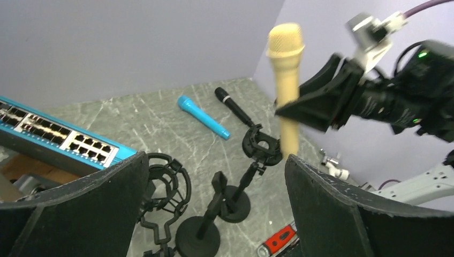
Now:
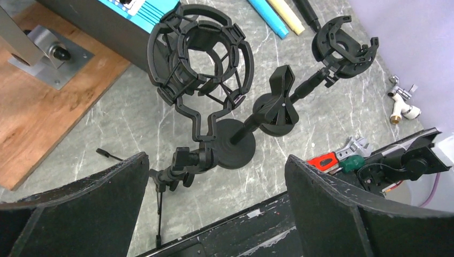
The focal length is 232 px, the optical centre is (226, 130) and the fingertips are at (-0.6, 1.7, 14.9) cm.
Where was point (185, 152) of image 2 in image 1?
[149, 254]
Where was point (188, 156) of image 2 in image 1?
[152, 256]
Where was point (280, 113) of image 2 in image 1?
[223, 206]
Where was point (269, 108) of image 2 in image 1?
[214, 205]
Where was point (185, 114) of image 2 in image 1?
[148, 227]
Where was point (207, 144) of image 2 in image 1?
[165, 244]
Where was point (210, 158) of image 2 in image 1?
[167, 255]
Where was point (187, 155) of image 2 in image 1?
[151, 255]
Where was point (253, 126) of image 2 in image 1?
[209, 220]
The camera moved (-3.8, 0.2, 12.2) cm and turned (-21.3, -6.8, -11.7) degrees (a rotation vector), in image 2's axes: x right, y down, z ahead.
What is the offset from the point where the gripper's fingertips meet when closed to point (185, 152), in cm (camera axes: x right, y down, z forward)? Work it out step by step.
In image 1: (149, 254)
Lens distortion: small, but the parallax is too slight for a reliable depth
Depth by eye: about 17.1 cm
Right of the camera = (x - centre x) * depth / focal length = (185 - 226) * 17.1 / 232 = -3.0 cm
Down from the camera = (y - centre y) * depth / focal length = (152 - 130) * 17.1 / 232 = 1.6 cm
Offset = (right, down, depth) - fingertips = (-3.0, 1.6, 17.1) - (-0.6, 1.7, 14.9) = (-2.4, -0.1, 2.2) cm
Between the fingers? maybe
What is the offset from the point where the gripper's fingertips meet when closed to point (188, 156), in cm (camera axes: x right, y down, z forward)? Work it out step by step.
In image 1: (152, 256)
Lens distortion: small, but the parallax is too slight for a reliable depth
Depth by eye: about 17.5 cm
Right of the camera = (x - centre x) * depth / focal length = (188 - 226) * 17.5 / 232 = -2.9 cm
Down from the camera = (y - centre y) * depth / focal length = (156 - 130) * 17.5 / 232 = 2.0 cm
Offset = (right, down, depth) - fingertips = (-2.9, 2.0, 17.5) - (-0.6, 1.7, 14.9) = (-2.3, 0.3, 2.6) cm
Between the fingers? no
